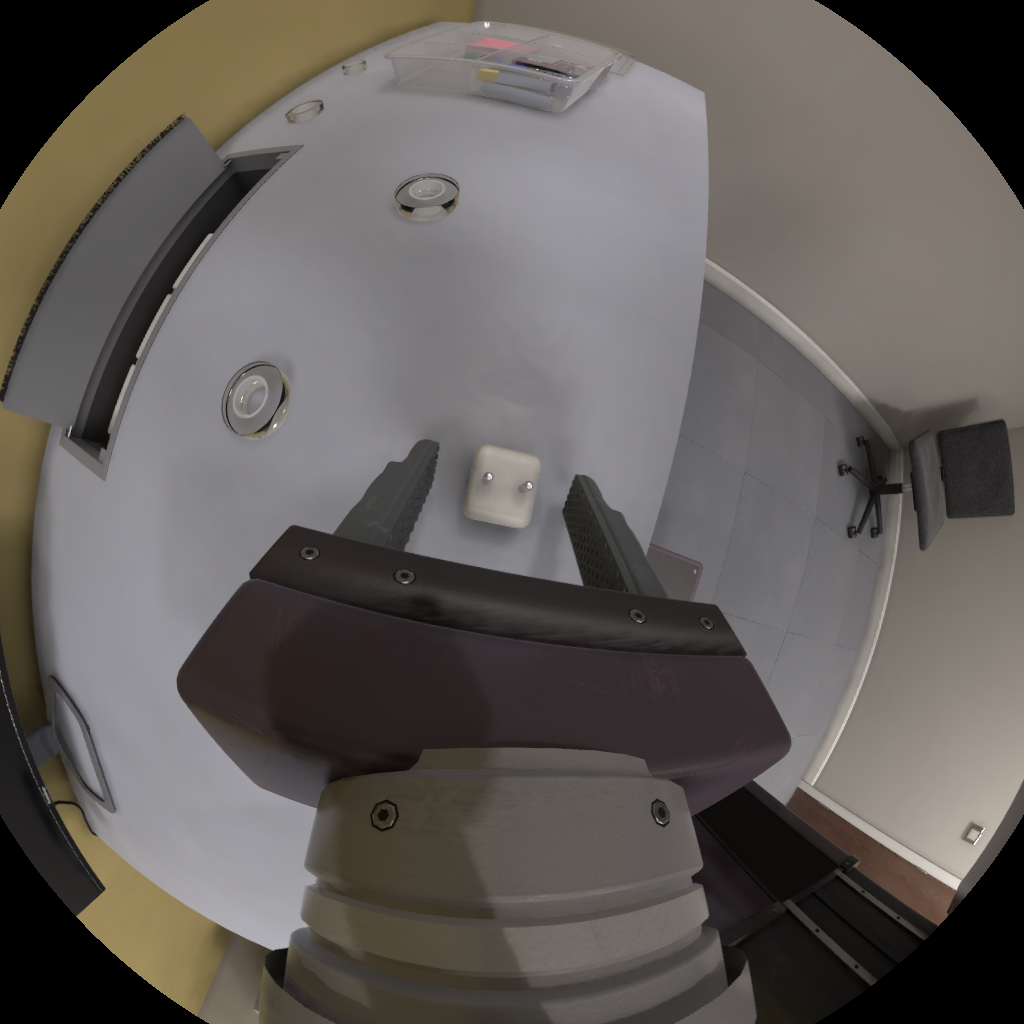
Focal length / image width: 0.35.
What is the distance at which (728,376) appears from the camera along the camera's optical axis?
109.7 cm

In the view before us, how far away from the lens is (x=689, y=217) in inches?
9.78

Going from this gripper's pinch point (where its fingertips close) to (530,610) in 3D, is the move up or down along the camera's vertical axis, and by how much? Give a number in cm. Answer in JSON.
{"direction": "down", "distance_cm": 3.7}

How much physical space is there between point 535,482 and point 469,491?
0.03 m

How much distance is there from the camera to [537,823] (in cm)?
2.6

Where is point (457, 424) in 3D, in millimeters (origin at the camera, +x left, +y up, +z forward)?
(33, 53, 213)

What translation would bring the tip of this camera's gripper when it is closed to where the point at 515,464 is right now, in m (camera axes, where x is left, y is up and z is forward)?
(-0.006, 0.007, -0.002)

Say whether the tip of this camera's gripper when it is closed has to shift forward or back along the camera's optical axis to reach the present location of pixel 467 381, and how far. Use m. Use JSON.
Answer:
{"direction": "forward", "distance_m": 0.029}

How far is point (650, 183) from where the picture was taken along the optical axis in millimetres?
244

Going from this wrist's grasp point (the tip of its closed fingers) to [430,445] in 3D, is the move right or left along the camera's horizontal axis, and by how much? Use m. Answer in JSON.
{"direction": "left", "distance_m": 0.035}

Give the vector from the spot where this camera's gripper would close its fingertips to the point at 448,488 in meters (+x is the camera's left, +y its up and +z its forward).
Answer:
(0.033, -0.003, 0.027)

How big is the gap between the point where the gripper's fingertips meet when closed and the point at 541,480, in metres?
0.04

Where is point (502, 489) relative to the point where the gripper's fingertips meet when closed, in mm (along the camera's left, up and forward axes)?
(0, -6, -3)

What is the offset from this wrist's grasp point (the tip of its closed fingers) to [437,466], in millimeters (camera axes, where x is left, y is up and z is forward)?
(40, 10, 26)

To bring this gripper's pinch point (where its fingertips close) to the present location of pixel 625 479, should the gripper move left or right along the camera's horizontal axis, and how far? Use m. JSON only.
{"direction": "right", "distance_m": 0.079}

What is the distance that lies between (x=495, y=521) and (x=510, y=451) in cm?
3.7

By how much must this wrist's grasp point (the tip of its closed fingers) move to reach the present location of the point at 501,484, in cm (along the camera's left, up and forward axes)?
(0.1, -0.3, -0.3)

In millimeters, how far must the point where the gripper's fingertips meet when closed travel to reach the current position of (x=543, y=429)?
55

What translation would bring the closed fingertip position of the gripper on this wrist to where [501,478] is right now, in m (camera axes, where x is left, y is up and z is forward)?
(0.001, 0.000, -0.003)

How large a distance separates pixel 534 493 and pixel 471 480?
1.31 inches
